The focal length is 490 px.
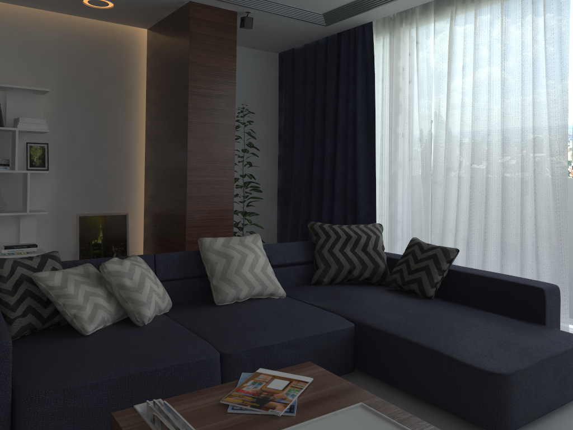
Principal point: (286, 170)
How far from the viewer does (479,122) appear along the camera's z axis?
3806 mm

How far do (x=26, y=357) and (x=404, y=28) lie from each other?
3.79 m

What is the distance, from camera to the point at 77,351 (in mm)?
2142

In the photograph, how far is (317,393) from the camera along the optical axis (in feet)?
5.68

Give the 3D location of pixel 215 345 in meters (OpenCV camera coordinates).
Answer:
(-0.34, 0.83, 2.34)

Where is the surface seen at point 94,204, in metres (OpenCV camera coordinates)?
(-1.88, 0.33, 4.84)

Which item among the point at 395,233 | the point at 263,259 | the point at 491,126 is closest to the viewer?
the point at 263,259

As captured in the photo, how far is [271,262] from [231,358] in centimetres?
124

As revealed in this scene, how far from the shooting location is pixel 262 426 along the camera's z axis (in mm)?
1499

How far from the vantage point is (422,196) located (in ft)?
14.0

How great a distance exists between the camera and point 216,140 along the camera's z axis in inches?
169

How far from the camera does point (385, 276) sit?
11.7 feet

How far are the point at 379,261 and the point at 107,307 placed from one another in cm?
191

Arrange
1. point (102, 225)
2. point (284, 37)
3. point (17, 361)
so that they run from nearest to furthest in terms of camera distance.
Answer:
point (17, 361) → point (102, 225) → point (284, 37)

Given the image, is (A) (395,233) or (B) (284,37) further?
(B) (284,37)

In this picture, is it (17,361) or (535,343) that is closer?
(17,361)

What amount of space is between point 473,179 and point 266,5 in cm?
224

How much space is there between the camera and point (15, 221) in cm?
444

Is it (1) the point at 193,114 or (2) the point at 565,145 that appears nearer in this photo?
(2) the point at 565,145

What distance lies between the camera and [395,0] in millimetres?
4061

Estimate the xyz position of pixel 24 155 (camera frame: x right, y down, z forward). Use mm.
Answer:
(-2379, -135, 4484)

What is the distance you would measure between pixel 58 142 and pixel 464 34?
372 centimetres

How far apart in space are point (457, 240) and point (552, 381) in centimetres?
173
